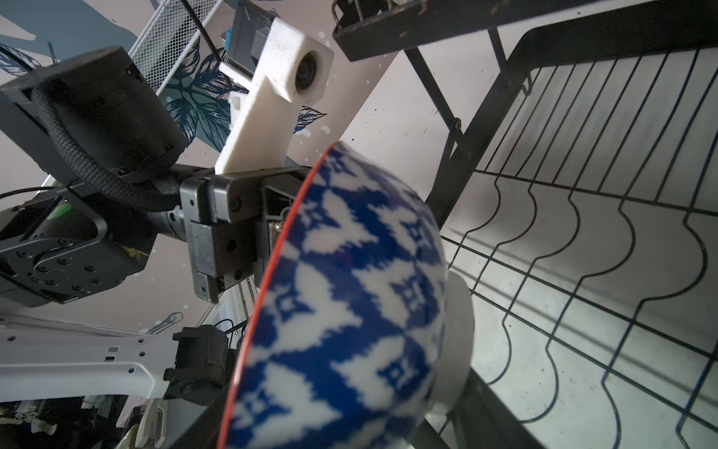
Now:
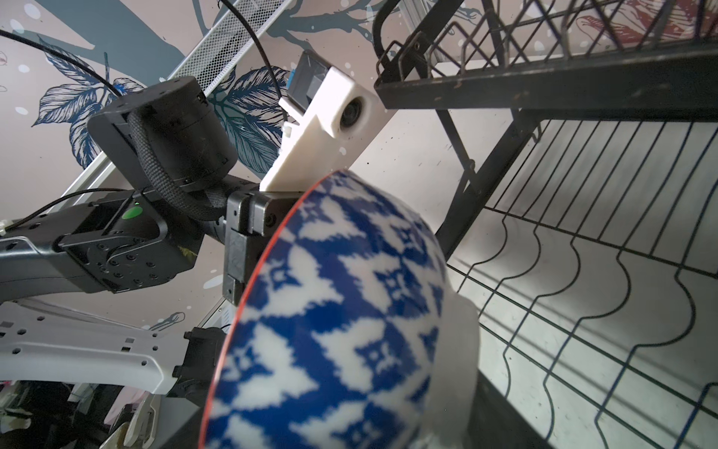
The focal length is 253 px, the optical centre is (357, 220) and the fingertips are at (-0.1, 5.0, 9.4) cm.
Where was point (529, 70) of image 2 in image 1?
out of view
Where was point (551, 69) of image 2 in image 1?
out of view
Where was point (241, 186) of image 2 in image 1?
[194, 173]
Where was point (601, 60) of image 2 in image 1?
out of view
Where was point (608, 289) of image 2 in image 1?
[611, 243]
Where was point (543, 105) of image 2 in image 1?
[528, 17]
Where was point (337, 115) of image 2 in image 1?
[290, 74]
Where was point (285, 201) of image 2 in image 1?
[247, 180]
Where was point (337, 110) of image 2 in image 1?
[289, 69]
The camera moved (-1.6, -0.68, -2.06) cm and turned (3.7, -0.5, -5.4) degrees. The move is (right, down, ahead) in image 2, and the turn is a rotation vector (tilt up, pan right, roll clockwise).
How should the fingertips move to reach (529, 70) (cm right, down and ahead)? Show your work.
In image 1: out of view, so can't triangulate
Depth ≈ 10.1 cm
Right of the camera ≈ 6.9 cm
Down from the camera ≈ -5.6 cm
Offset = (right, down, depth) - fingertips = (6.9, -5.6, 10.1) - (-0.1, 5.0, 9.4) = (7.0, -10.6, 0.7) cm
If I closed now, would that point be between the fingertips? no
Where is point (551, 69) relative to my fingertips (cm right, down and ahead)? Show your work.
In image 1: out of view, so can't triangulate
Depth ≈ 9.5 cm
Right of the camera ≈ 7.3 cm
Down from the camera ≈ -5.4 cm
Offset = (right, down, depth) - fingertips = (7.3, -5.4, 9.5) - (-0.1, 5.0, 9.4) = (7.4, -10.4, 0.1) cm
If I closed now, would that point be between the fingertips? no
